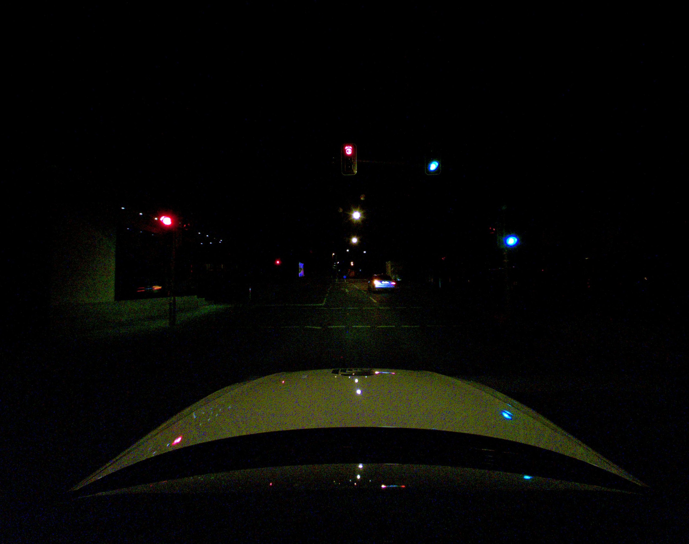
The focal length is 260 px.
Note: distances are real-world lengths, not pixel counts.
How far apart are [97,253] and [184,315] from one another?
126 inches

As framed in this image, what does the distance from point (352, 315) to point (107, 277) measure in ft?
23.9

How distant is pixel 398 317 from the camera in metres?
8.68

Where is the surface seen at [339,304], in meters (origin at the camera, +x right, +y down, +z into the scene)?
(-0.51, 1.65, 12.80)

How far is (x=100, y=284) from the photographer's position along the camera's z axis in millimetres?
6917

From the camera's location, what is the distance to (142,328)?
701 centimetres

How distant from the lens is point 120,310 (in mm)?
7482

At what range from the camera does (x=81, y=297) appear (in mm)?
6437

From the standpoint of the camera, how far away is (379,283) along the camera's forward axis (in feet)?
62.5

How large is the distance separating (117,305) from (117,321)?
1.46 ft

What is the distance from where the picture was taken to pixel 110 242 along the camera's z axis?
726 cm

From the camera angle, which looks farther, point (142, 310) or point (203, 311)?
point (203, 311)

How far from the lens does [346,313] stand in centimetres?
975

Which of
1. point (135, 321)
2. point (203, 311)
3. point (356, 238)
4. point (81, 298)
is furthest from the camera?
point (356, 238)

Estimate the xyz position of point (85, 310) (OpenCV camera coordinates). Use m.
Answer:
(-6.67, 0.99, 6.52)

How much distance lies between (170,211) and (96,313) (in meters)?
3.99

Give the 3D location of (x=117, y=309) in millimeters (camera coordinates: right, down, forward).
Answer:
(-6648, 1107, 7375)

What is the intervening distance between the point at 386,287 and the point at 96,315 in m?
15.3

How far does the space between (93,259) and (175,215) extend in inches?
124

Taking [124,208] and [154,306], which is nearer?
[124,208]

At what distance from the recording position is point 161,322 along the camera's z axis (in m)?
7.82

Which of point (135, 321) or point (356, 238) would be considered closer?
point (135, 321)

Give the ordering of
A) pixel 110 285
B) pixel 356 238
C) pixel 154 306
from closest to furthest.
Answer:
pixel 110 285, pixel 154 306, pixel 356 238
